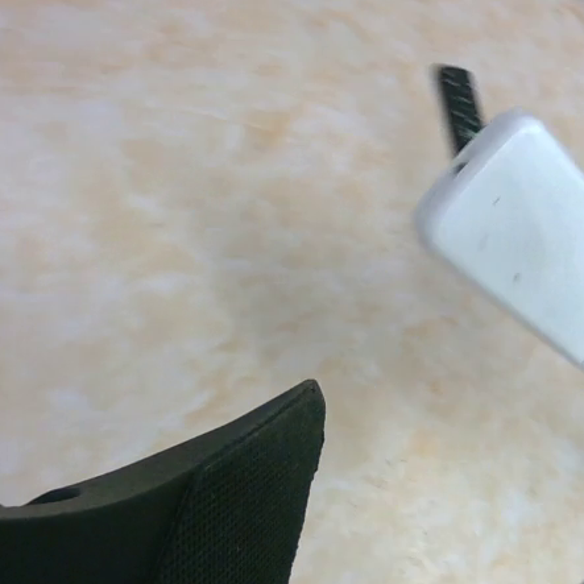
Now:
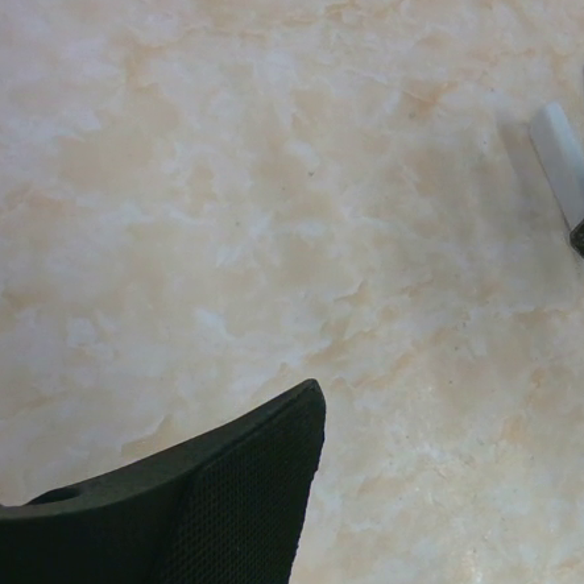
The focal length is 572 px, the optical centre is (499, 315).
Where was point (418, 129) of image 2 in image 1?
[268, 161]
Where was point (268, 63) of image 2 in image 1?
[87, 117]
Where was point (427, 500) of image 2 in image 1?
[343, 532]
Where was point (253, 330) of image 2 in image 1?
[120, 400]
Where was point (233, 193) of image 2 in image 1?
[71, 260]
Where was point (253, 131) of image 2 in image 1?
[83, 190]
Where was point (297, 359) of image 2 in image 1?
[175, 419]
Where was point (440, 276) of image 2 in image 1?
[318, 305]
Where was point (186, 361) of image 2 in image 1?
[47, 449]
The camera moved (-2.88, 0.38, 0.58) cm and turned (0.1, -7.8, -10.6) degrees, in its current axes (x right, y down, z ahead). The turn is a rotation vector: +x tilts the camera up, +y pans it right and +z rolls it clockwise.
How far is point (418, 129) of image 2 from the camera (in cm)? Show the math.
In image 1: (268, 161)
Lens distortion: small
Corrected for the turn = (268, 161) rotated by (-0.1, 7.8, 10.6) degrees = (384, 137)
Parallax in x = 384 - 418 = -34 px
Pixels from centre = 384 - 499 = -115 px
Depth = (focal length · move right - pixels from centre · move ahead) / parallax = (572 · (-2.88) - (-115) · 0.58) / (-34) = (-1647.36 - (-66.7)) / (-34) = -1580.66 / (-34) = 46.5 cm
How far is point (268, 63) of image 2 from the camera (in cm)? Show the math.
In image 1: (87, 117)
Lens distortion: too large to triangulate
Estimated depth ≈ 40.6 cm
